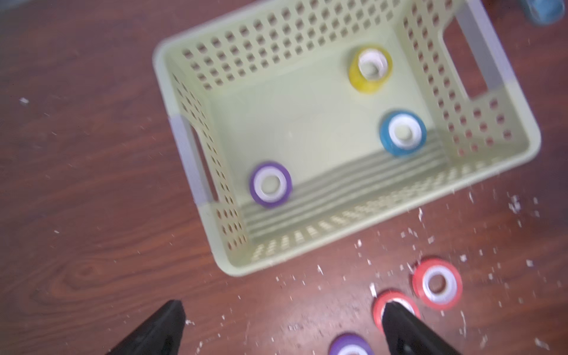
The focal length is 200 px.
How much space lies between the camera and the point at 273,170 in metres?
0.254

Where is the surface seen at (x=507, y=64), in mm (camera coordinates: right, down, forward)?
(202, -106, 180)

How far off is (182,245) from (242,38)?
238mm

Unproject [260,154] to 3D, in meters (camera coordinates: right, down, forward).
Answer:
(-0.031, -0.042, 0.262)

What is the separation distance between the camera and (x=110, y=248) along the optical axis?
0.854 feet

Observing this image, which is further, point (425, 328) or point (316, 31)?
point (316, 31)

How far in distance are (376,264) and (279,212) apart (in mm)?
135

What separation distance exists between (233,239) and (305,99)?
7.54 inches

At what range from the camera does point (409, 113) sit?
0.258 metres

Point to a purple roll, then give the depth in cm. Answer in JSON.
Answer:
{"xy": [270, 184], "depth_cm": 25.7}

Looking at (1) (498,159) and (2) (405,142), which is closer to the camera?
(1) (498,159)

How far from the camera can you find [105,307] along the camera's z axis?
25.3 centimetres

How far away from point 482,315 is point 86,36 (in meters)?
0.646

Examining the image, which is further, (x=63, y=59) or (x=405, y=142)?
(x=63, y=59)

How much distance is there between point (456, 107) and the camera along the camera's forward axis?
234 millimetres

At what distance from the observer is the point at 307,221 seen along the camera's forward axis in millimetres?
255

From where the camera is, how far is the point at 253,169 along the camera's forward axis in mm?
260

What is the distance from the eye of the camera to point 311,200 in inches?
10.12
